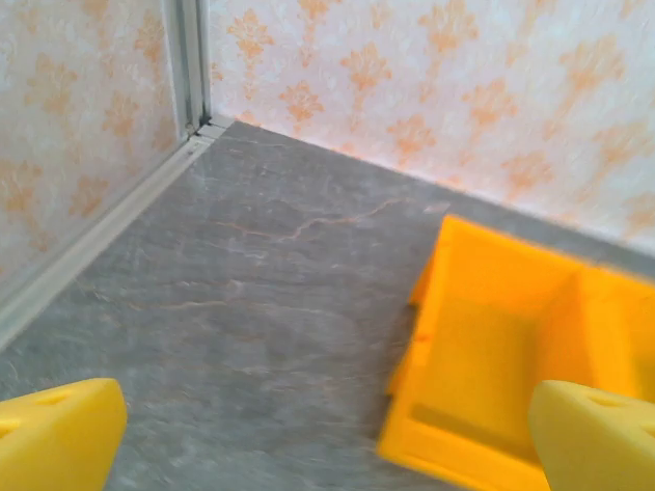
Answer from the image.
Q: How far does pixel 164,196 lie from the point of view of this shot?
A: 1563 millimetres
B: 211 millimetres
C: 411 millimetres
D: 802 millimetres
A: C
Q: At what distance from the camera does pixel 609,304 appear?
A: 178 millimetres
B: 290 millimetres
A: B
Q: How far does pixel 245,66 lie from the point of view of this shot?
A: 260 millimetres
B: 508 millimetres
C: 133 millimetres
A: B
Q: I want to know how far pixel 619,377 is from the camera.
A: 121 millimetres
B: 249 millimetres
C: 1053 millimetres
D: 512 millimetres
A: B
